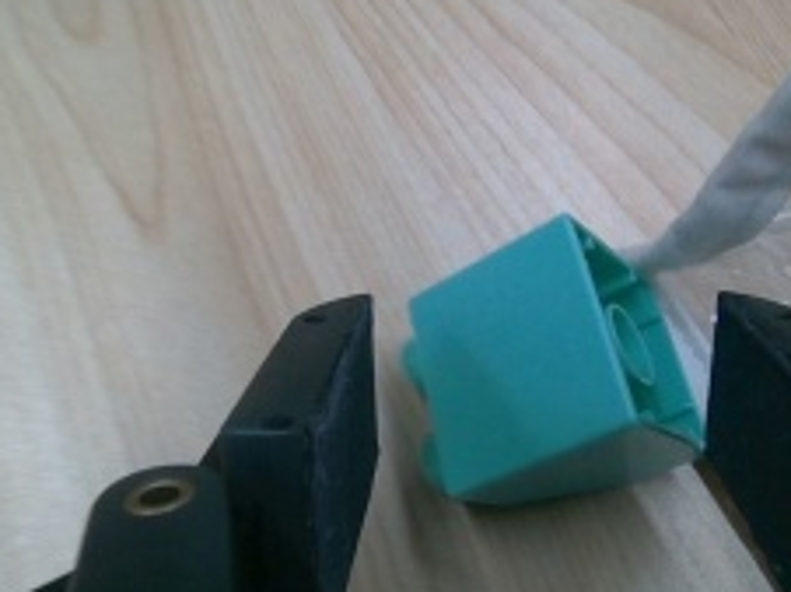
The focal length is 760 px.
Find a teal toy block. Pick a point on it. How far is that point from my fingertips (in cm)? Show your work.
Where the fingertips would meet: pixel (542, 342), depth ≈ 11.2 cm
Teal toy block: pixel (540, 362), depth ≈ 10.1 cm
Ahead = object depth - fingertip depth = 10.1 - 11.2 = -1.1 cm
Right of the fingertips ≈ -0.1 cm
Down from the fingertips ≈ 0.2 cm
Straight-line distance = √(ahead² + right² + down²) = √((-1.1)² + (-0.1)² + 0.2²) = 1.1 cm
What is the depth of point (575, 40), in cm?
16.9
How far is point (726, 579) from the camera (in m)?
0.115
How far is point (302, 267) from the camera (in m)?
0.131
